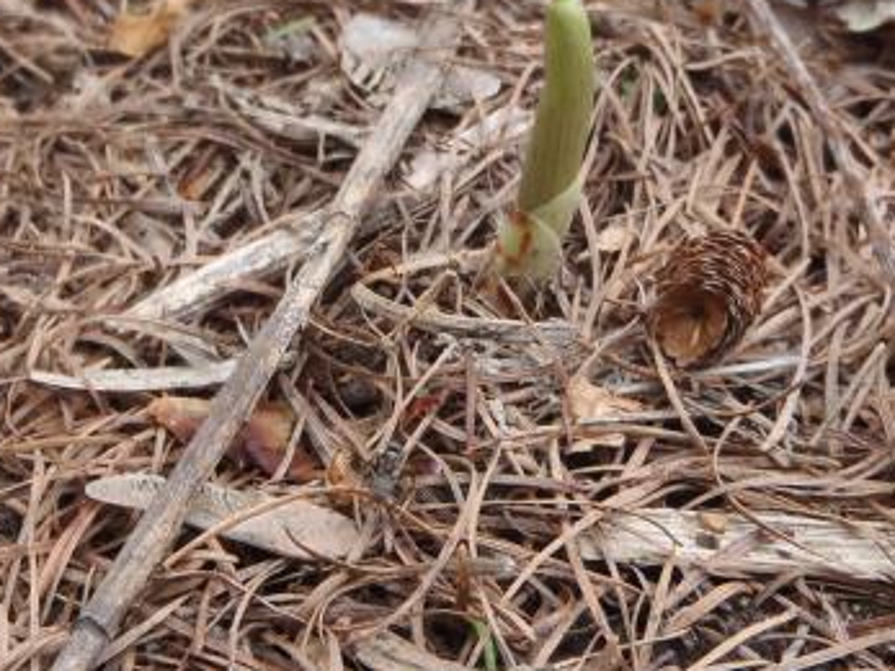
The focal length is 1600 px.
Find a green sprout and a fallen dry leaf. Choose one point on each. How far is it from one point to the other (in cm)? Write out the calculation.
Green sprout: pixel (553, 140), depth ≈ 26.5 cm
Fallen dry leaf: pixel (246, 517), depth ≈ 25.7 cm
Difference in the image plane ≈ 7.9 cm
Depth difference = 26.5 - 25.7 = 0.8 cm
Total distance = sqrt(difference in the image plane^2 + depth difference^2) = sqrt(7.9^2 + 0.8^2) = 7.9 cm
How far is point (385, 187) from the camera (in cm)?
30.6
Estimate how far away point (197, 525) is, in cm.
25.8
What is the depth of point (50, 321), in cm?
28.9
